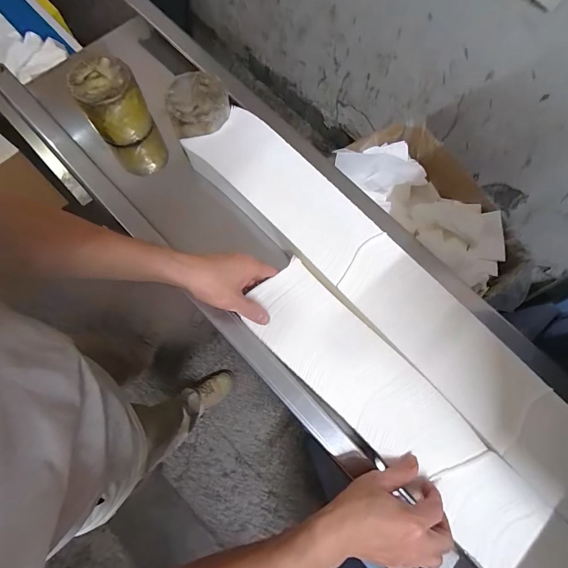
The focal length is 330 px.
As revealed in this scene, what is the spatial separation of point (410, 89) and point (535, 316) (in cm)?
84.0

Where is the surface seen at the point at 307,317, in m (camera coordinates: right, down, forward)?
(0.033, 0.046, 0.446)

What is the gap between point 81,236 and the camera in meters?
0.370

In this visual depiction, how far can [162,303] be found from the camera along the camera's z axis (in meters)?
1.375

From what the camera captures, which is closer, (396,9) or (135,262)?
(135,262)

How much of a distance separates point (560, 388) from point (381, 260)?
11.58 inches

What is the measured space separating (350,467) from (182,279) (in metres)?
0.311

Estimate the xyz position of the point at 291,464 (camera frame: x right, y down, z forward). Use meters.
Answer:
(0.028, 0.660, 1.185)

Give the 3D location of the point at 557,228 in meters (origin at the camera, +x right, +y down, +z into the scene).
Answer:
(0.882, -0.178, 1.049)

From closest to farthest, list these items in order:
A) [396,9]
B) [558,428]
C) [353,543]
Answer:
[353,543]
[558,428]
[396,9]

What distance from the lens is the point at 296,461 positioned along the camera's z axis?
1.185 metres

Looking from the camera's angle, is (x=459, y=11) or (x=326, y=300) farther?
(x=459, y=11)

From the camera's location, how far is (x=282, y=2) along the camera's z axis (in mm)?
1256

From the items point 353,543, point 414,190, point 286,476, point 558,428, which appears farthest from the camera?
point 286,476

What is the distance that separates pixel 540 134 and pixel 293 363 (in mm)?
994

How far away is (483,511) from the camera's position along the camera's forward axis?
1.274 feet

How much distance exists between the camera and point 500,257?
71.7 cm

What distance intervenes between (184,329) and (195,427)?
0.380 m

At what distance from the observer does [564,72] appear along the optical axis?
2.488ft

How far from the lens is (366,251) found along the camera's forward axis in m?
0.474

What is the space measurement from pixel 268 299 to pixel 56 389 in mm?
260

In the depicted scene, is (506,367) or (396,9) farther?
(396,9)

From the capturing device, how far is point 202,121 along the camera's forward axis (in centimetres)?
48.9
